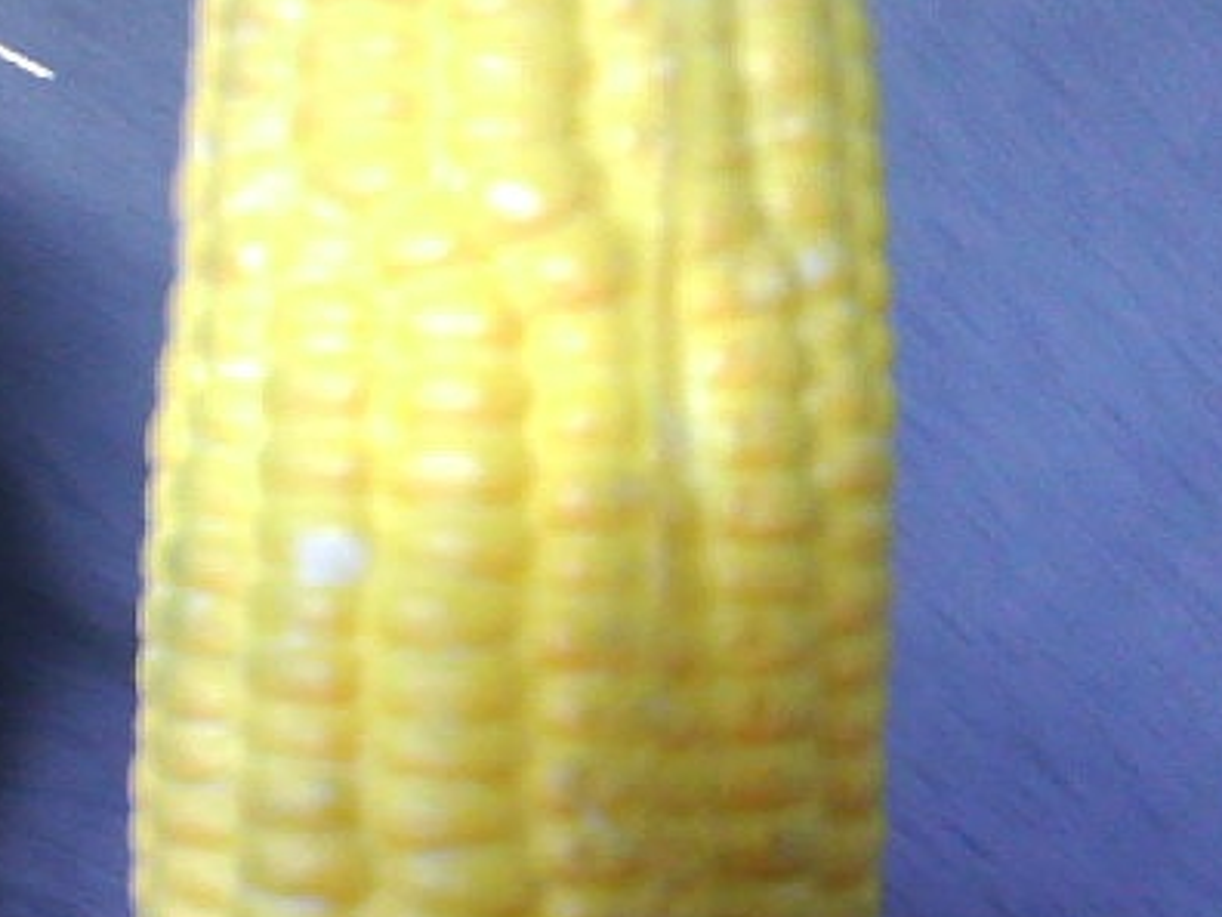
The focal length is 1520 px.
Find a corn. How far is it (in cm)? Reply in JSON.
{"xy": [510, 761], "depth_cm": 7.8}
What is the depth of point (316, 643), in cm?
7.9
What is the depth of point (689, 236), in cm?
8.1
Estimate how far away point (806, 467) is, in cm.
8.4
